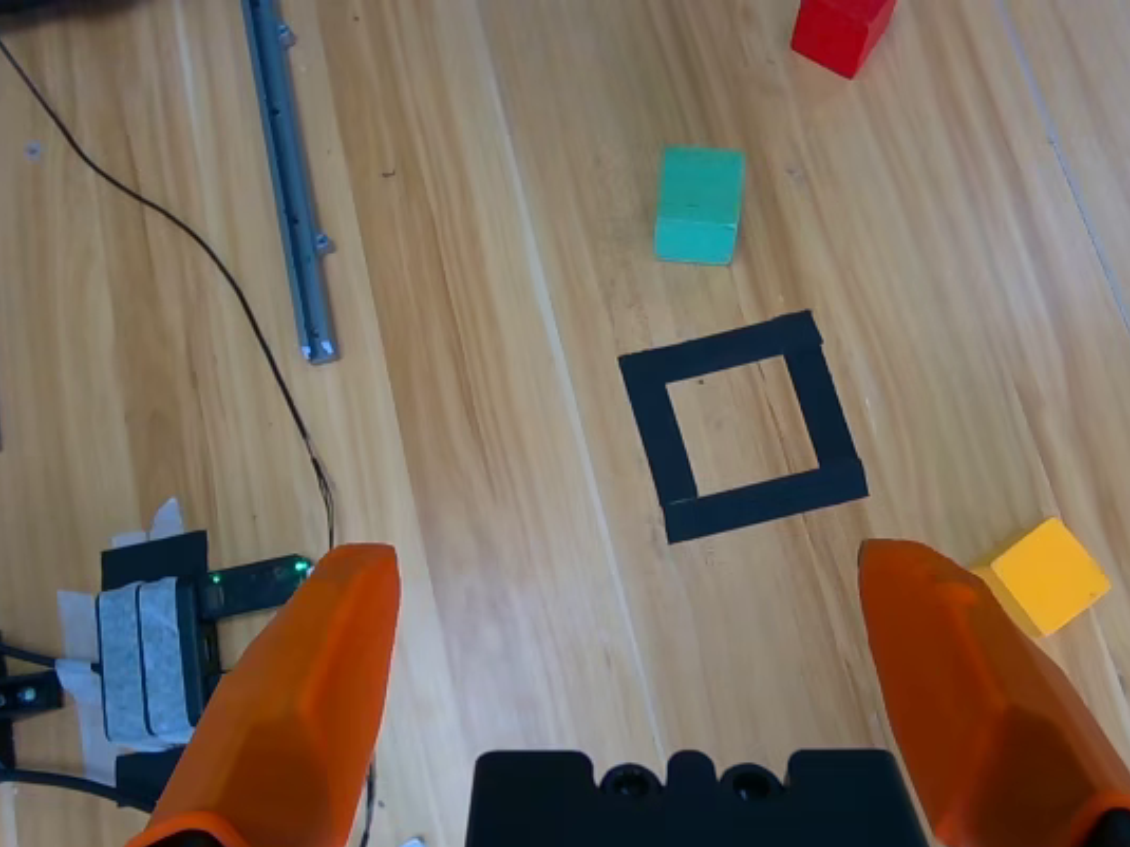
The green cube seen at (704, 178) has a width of 3.9 cm.
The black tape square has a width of 10.0 cm.
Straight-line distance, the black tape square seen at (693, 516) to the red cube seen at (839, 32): 26.7 cm.
